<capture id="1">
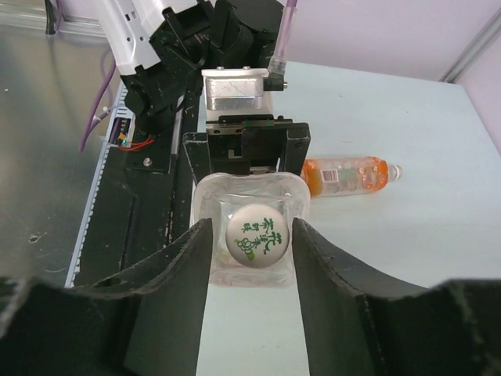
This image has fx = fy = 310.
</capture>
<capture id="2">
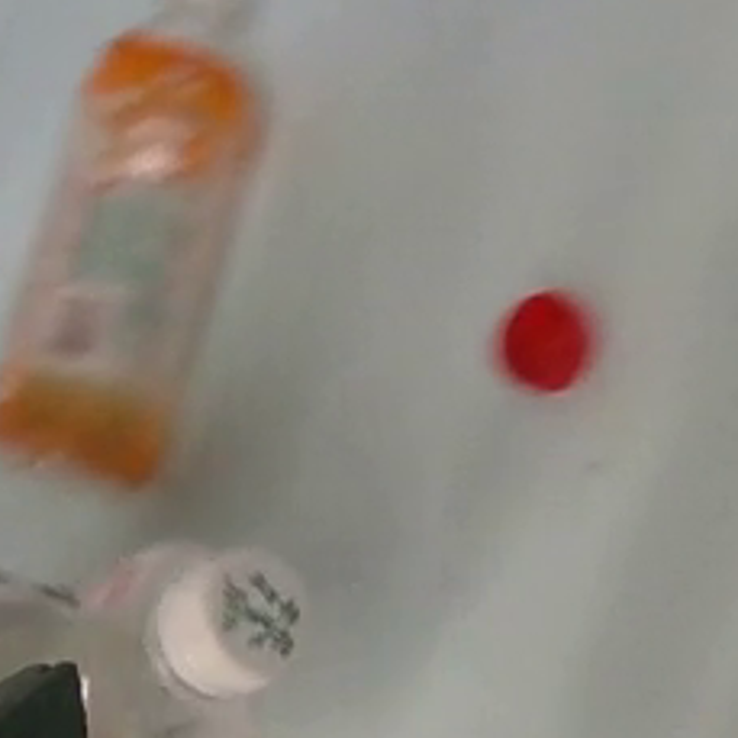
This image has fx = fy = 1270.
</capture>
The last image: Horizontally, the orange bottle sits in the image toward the left.
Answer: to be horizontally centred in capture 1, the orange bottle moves left.
